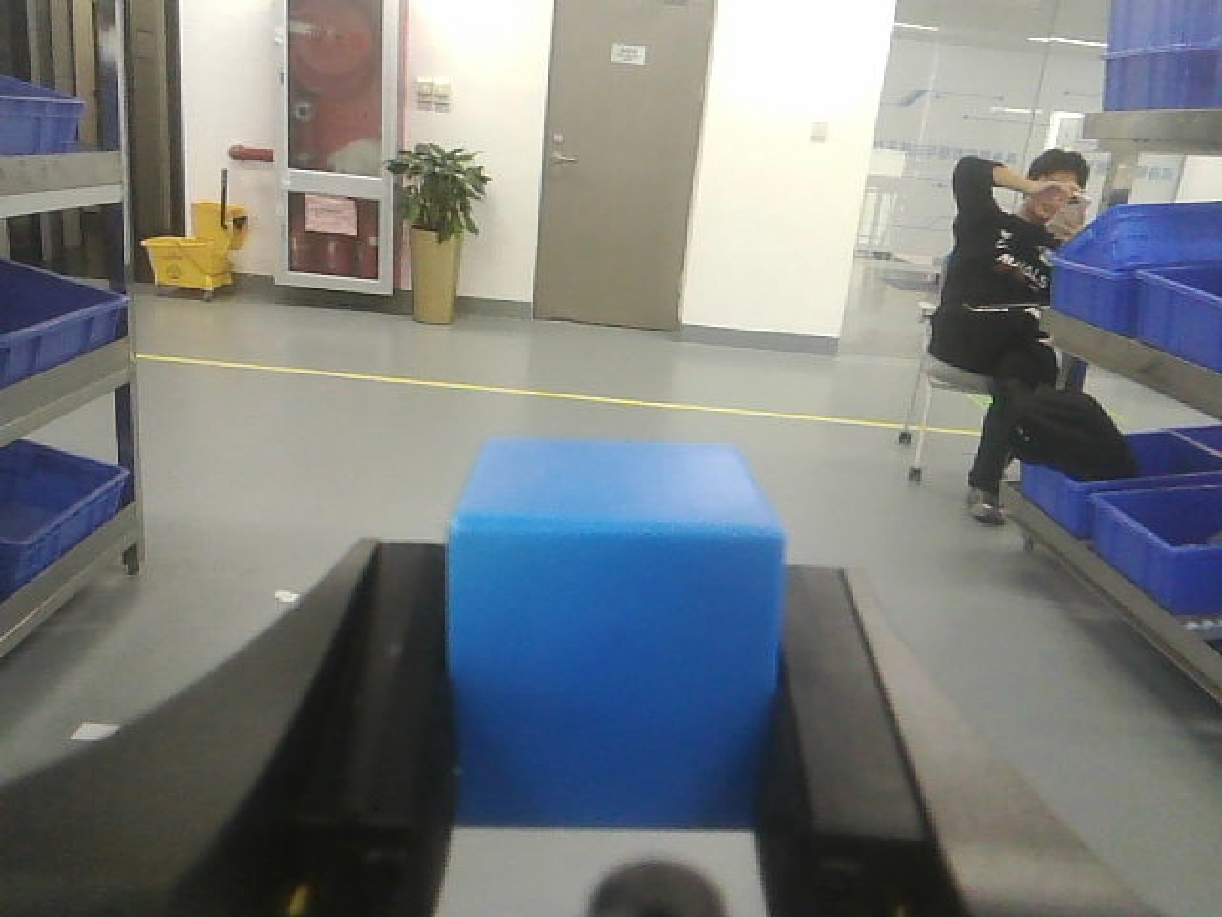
Could you tell me the width of the blue block @ 617,568 (m)? Roughly is fine. Number only.
0.03
Say the depth of the blue bin @ 1152,533. Give it in m. Roughly is fine. Number only.
2.11
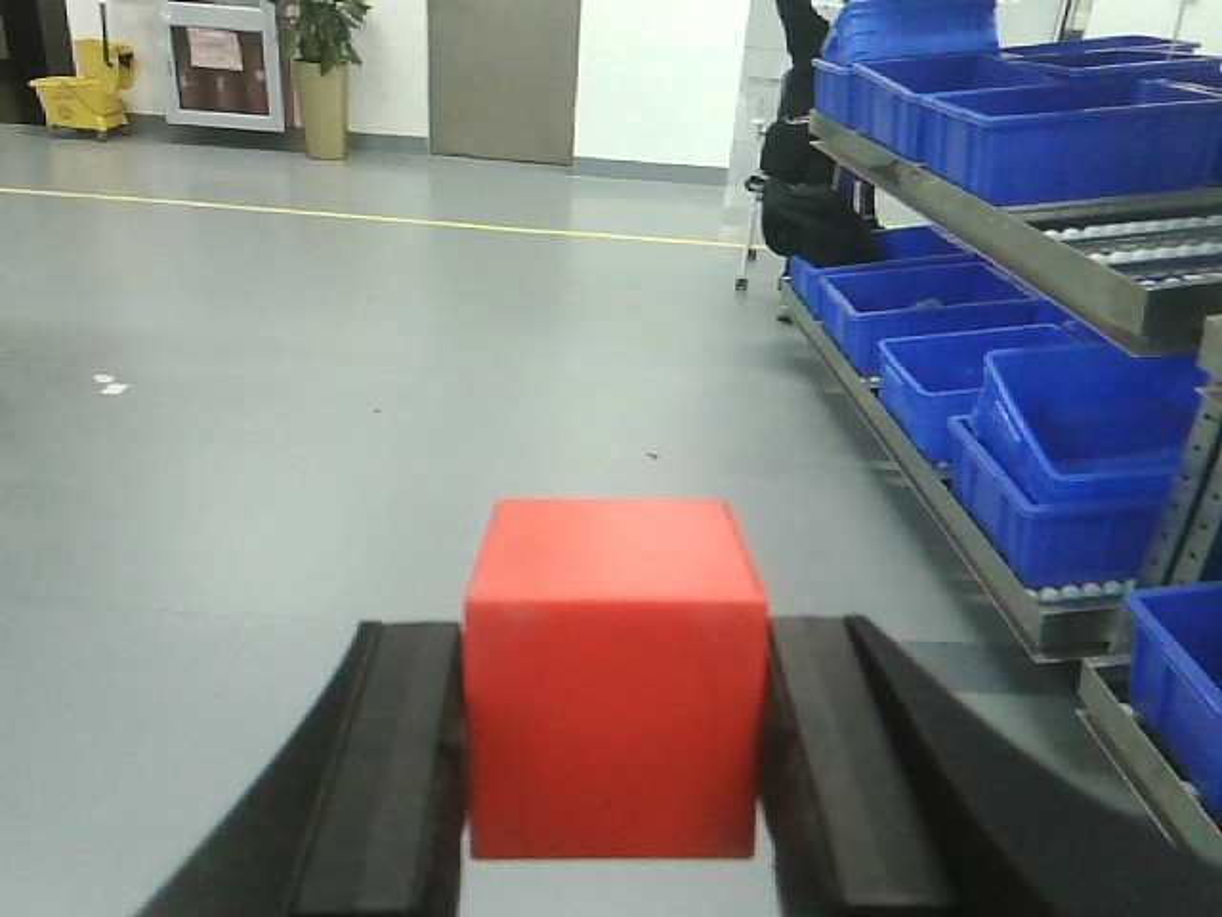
Could you tell me the width of the red block (m)? Roughly is fine. Number only.
0.03
Say the depth of the large blue bin @ 1089,421. Give it in m. Roughly is fine. Number only.
1.72
